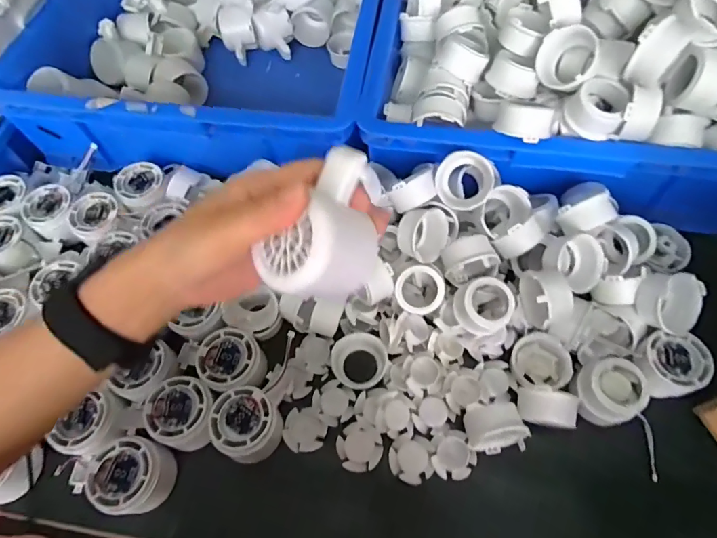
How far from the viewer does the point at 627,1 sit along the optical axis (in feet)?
1.379

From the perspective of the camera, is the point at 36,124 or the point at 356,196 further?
the point at 36,124

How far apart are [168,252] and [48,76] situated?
0.416m

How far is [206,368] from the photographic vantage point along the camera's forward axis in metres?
0.413

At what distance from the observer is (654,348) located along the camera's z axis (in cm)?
40.9

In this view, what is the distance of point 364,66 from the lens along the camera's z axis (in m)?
0.485

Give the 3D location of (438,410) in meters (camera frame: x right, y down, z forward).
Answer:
(0.075, 0.133, 0.423)

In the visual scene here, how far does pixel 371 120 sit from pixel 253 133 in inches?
5.06

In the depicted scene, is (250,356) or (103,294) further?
(250,356)

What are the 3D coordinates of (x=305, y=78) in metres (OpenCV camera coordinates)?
(-0.079, -0.283, 0.670)

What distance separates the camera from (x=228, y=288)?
0.274 metres

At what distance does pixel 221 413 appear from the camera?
1.283ft

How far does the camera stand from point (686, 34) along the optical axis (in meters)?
0.357

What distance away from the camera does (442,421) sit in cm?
41.9

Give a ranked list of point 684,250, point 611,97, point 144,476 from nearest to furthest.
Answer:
point 144,476
point 611,97
point 684,250

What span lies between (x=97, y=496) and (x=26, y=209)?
1.077 feet

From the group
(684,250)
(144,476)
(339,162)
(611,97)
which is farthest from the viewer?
(684,250)

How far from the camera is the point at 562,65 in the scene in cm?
43.8

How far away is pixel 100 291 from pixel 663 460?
1.526 ft

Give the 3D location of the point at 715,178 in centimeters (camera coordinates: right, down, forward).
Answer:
(34.0, -8.6, 42.7)

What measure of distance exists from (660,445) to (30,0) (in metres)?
0.814

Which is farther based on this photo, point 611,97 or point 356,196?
point 611,97

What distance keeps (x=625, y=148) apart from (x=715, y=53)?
0.093m
